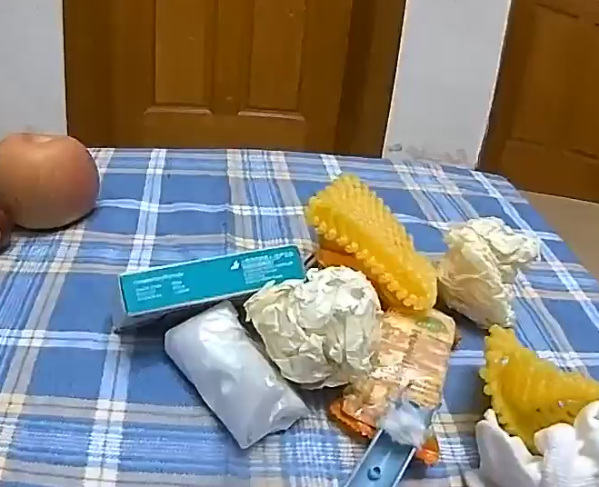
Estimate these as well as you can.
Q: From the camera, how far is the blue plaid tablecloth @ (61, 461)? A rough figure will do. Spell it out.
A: Eight inches
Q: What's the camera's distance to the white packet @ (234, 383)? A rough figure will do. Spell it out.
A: Eight inches
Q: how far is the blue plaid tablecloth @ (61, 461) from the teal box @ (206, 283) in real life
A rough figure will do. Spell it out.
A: Four inches
